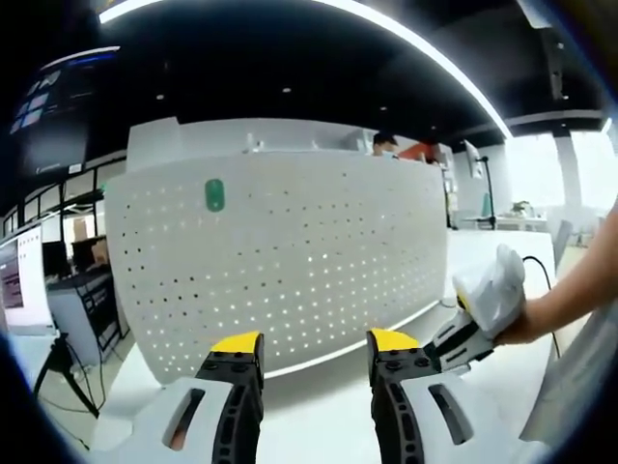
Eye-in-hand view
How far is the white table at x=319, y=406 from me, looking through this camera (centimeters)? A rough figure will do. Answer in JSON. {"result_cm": 23}
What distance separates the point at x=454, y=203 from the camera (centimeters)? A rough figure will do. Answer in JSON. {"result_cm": 389}
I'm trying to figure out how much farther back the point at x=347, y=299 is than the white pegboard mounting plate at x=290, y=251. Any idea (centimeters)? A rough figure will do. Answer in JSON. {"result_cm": 5}
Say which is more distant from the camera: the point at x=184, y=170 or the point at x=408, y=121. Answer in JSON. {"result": "point at x=408, y=121"}
